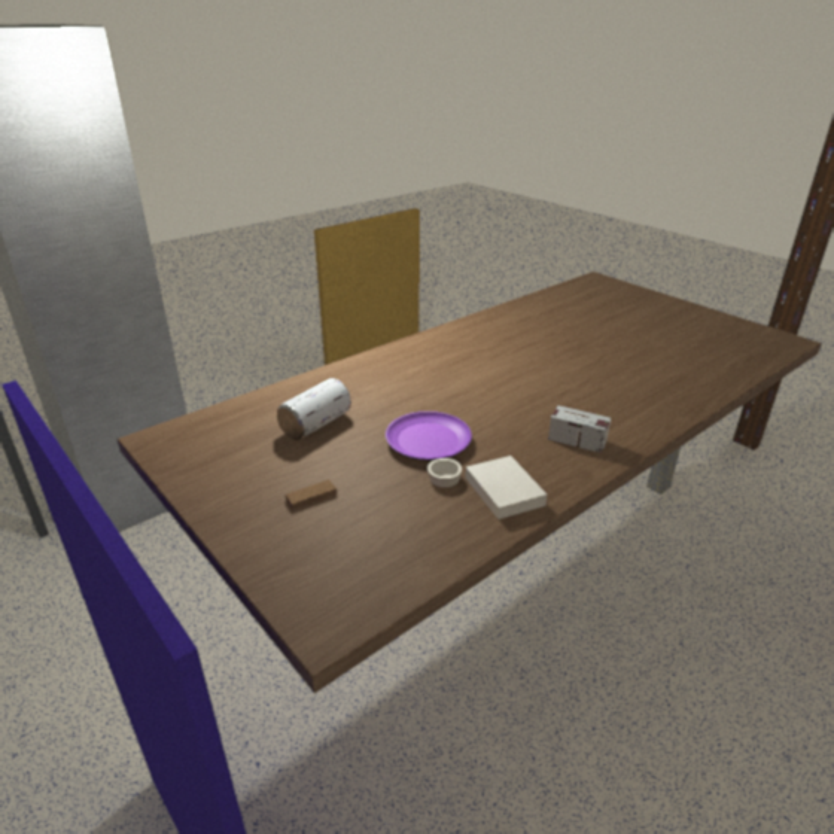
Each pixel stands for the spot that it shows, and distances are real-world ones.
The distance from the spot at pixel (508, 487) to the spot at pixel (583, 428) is 19.4 cm.
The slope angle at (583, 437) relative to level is 90°.
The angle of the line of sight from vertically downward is 58°.
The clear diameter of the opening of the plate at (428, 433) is 13.8 cm.
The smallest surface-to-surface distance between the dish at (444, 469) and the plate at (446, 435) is 0.8 cm.
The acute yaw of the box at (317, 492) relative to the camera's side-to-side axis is 31°.
